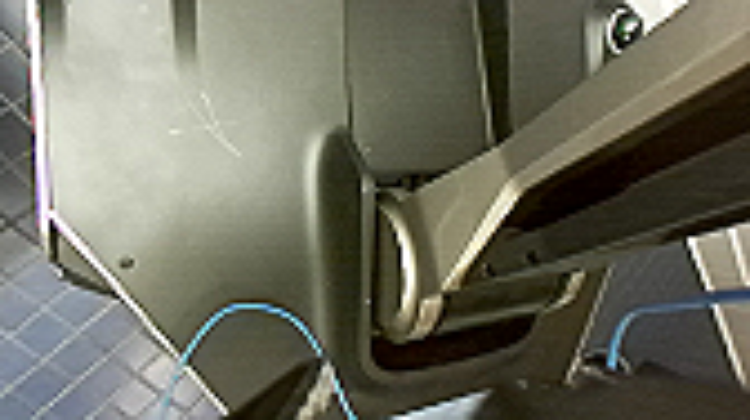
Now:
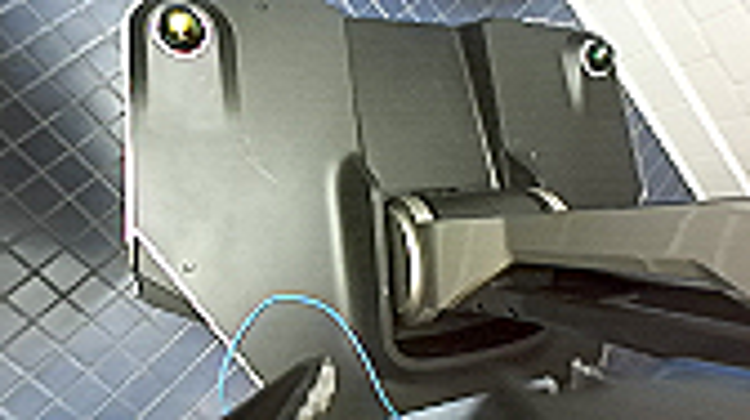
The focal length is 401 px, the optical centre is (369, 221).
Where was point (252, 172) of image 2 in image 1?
[211, 142]
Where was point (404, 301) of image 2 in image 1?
[391, 313]
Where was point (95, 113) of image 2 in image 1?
[7, 27]
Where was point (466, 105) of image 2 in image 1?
[474, 72]
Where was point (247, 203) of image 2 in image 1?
[204, 183]
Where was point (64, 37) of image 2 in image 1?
out of view
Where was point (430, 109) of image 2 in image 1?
[433, 74]
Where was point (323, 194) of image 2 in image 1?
[300, 176]
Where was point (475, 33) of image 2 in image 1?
out of view
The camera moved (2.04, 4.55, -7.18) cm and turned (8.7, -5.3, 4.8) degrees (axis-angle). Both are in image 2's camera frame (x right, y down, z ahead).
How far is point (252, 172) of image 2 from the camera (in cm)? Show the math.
Match in image 1: (211, 142)
Lens distortion: small
Without the rotation = (211, 142) rotated by (-8.7, 5.3, -4.8) degrees = (251, 217)
Parallax in y = 217 - 172 = 45 px
Pixels from centre = 217 - 221 = -4 px
Depth = (focal length * move down - pixels from centre * move ahead) / parallax = (401 * 4.55 - (-4) * (-7.18)) / 45 = (1824.55 - 28.72) / 45 = 1795.83 / 45 = 39.9 cm
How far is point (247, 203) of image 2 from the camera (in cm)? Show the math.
Match in image 1: (204, 183)
Lens distortion: small
Without the rotation = (204, 183) rotated by (-8.7, 5.3, -4.8) degrees = (246, 256)
Parallax in y = 256 - 203 = 53 px
Pixels from centre = 256 - 221 = 35 px
Depth = (focal length * move down - pixels from centre * move ahead) / parallax = (401 * 4.55 - 35 * (-7.18)) / 53 = (1824.55 - (-251.3)) / 53 = 2075.85 / 53 = 39.2 cm
